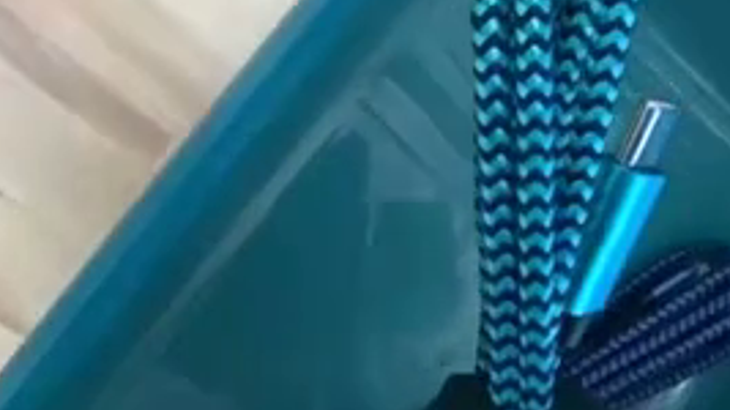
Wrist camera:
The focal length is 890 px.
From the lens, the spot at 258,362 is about 18.8 centimeters away.
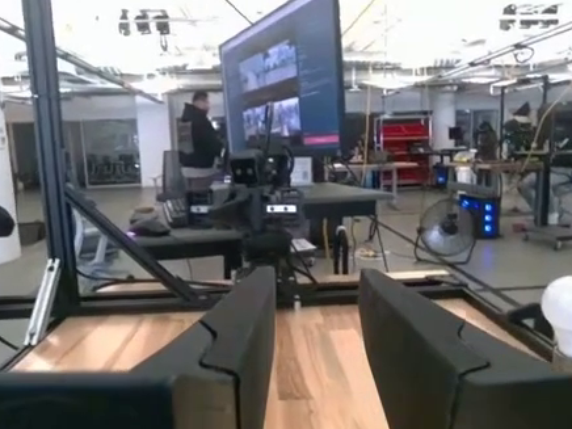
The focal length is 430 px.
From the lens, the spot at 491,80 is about 513.5 centimeters away.
